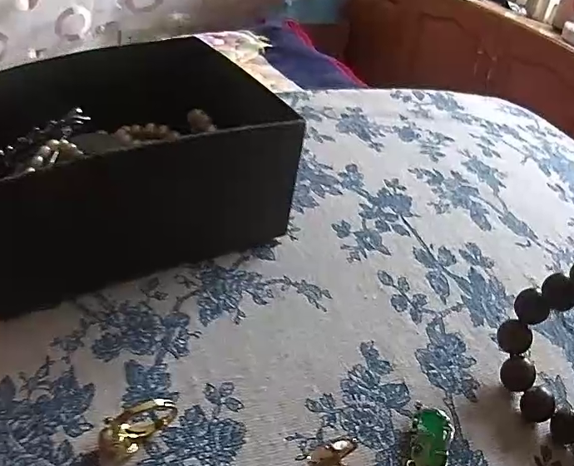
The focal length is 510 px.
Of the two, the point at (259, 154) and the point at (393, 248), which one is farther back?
Between the point at (393, 248) and the point at (259, 154), the one that lies farther from the camera is the point at (393, 248).
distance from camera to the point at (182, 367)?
Seen from the camera, the point at (182, 367) lies at a depth of 16.5cm.
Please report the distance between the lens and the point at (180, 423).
The point at (180, 423) is at a depth of 14.7cm.
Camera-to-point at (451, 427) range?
The point at (451, 427) appears at a camera distance of 15.7cm.
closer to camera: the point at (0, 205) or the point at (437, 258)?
The point at (0, 205) and the point at (437, 258) differ in depth, and the closer of them is the point at (0, 205).
